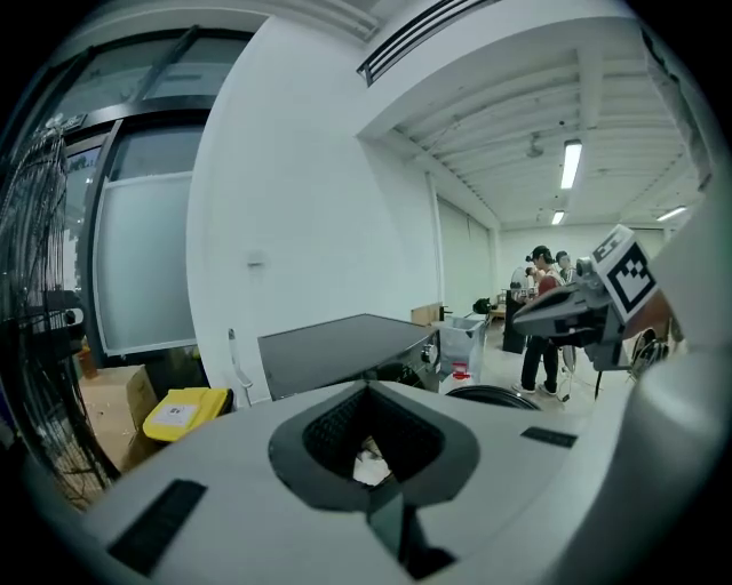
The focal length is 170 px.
closest to cam between the spot at (x=431, y=303) and the spot at (x=269, y=166)?

the spot at (x=269, y=166)

Where along the depth axis is the spot at (x=214, y=265), counting from the camera? Use meters.

0.73 m

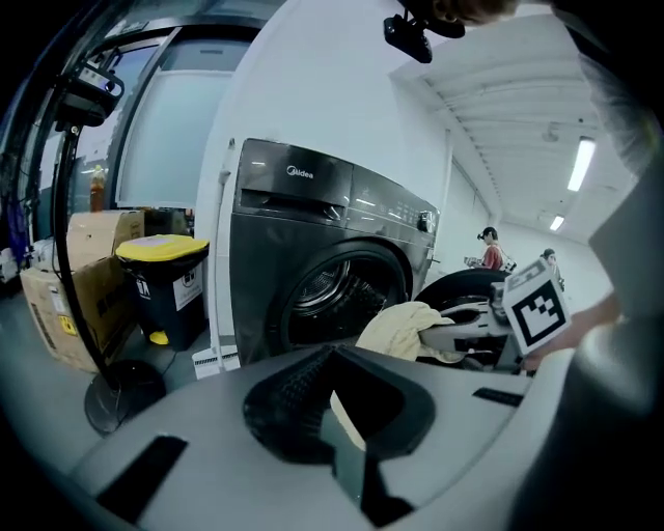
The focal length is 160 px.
closest to cam between the spot at (x=296, y=167) and the spot at (x=400, y=239)?

the spot at (x=296, y=167)

Where along the depth axis is the spot at (x=463, y=343), counting from the camera? Use meters.

0.14 m

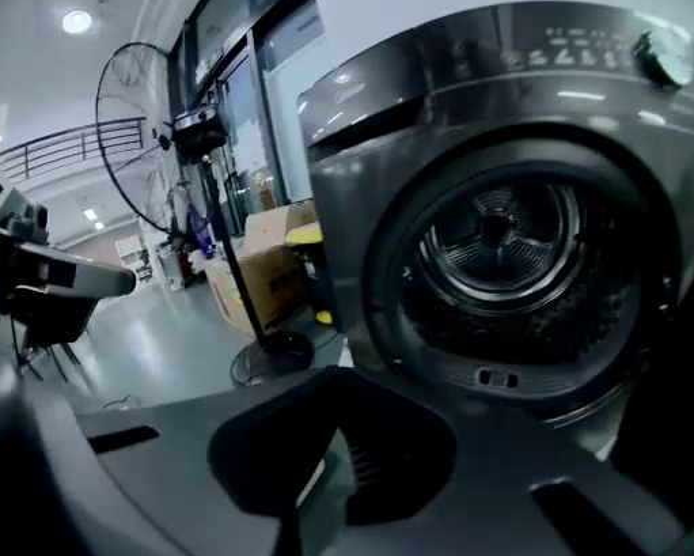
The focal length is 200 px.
closest to cam between the spot at (x=337, y=227) and the spot at (x=413, y=336)?

the spot at (x=337, y=227)

Where along the depth axis is the spot at (x=185, y=161), counting from the camera? Use meters.

0.57 m

